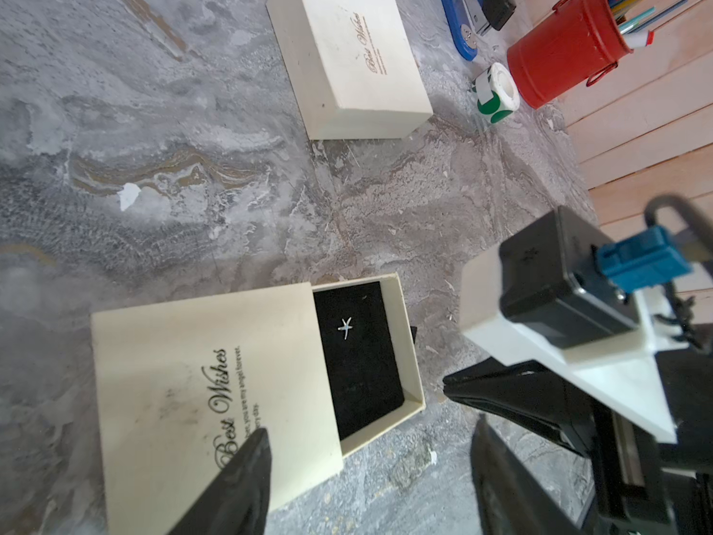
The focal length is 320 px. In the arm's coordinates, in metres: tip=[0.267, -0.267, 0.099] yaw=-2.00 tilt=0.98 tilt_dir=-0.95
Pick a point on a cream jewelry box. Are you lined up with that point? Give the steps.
Cream jewelry box: pixel (198, 397)
Spot straight below the gripper: (302, 420)
Offset right in the picture ~ -0.040 m
Offset up in the picture ~ 0.009 m
Picture right, in the arm's axes = (cos(yaw), sin(yaw)) = (cos(-2.00), sin(-2.00)) = (-0.416, -0.909)
Picture up, in the arm's axes = (-sin(yaw), cos(yaw)) = (0.909, -0.416)
Move = offset right * picture right + offset up * picture up = -0.040 * (-0.416, -0.909) + 0.009 * (0.909, -0.416) = (0.025, 0.033) m
Target = tip + move = (0.267, -0.267) + (0.025, 0.033) = (0.292, -0.234) m
Distance to move = sqrt(0.025**2 + 0.033**2) = 0.041 m
Lined up (within 0.02 m)? 0.041 >= 0.02, so no
